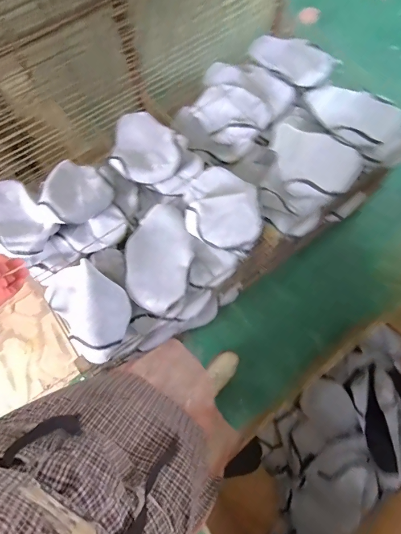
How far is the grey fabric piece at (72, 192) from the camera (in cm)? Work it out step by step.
Opposite edges: (54, 167), (105, 209)
Real size: about 18.7 cm
Apparent size = sqrt((105 - 54)^2 + (209 - 167)^2) = 66 px
Focal length: about 330 px
Distance = focal length * real size / apparent size = 330 * 18.7 / 66 = 93.5 cm
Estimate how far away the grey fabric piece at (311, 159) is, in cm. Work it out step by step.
Opposite edges: (270, 144), (361, 171)
Real size: about 26.3 cm
Apparent size = sqrt((361 - 270)^2 + (171 - 144)^2) = 95 px
Distance = focal length * real size / apparent size = 330 * 26.3 / 95 = 91.4 cm
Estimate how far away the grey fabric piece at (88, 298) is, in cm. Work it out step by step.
Opposite edges: (65, 268), (119, 343)
Real size: about 23.3 cm
Apparent size = sqrt((119 - 65)^2 + (343 - 268)^2) = 92 px
Distance = focal length * real size / apparent size = 330 * 23.3 / 92 = 83.6 cm
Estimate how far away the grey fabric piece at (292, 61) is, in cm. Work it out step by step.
Opposite edges: (259, 37), (327, 79)
Real size: about 27.2 cm
Apparent size = sqrt((327 - 259)^2 + (79 - 37)^2) = 80 px
Distance = focal length * real size / apparent size = 330 * 27.2 / 80 = 112.2 cm
